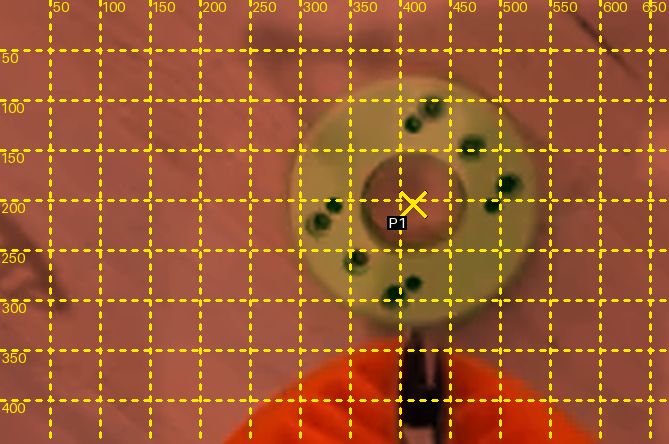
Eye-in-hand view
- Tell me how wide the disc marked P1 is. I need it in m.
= 0.088
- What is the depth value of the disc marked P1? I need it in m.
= 0.365
